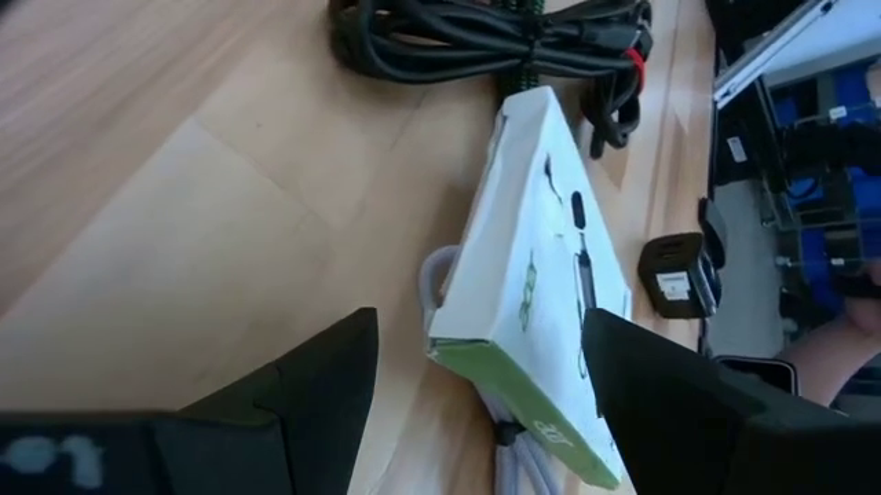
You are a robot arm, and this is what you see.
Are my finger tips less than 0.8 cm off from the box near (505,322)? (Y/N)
N.
